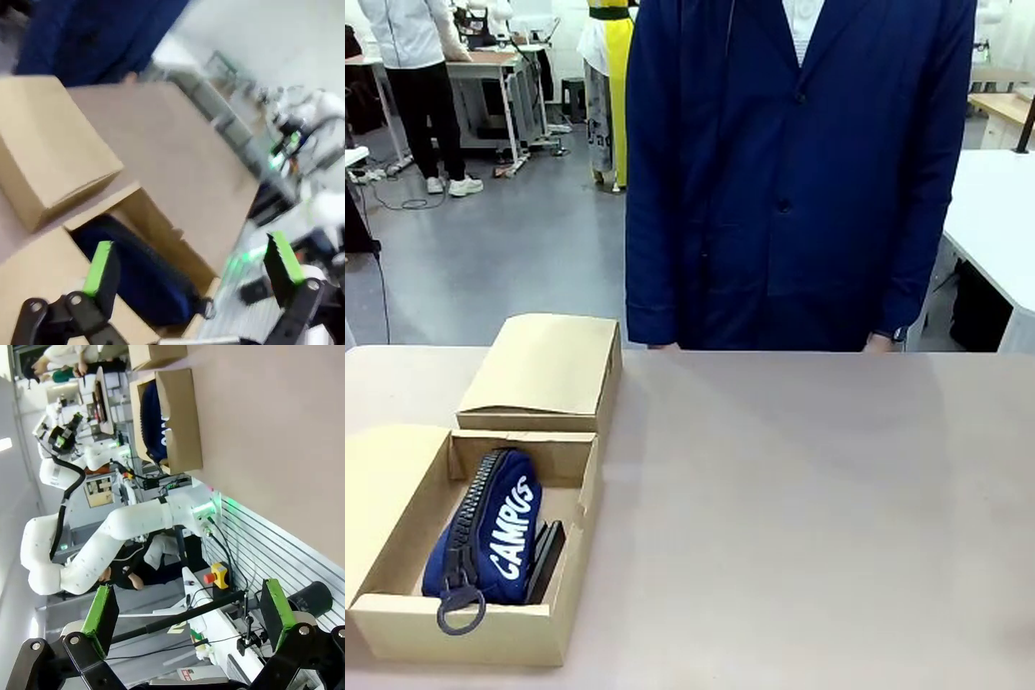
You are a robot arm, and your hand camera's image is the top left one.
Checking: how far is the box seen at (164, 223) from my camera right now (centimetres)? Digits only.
47

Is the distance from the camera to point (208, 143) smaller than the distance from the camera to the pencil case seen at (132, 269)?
No.

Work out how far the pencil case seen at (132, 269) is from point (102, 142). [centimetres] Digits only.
23

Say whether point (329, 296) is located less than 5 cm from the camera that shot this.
No.

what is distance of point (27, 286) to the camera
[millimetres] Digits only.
240

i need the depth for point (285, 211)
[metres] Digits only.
1.93

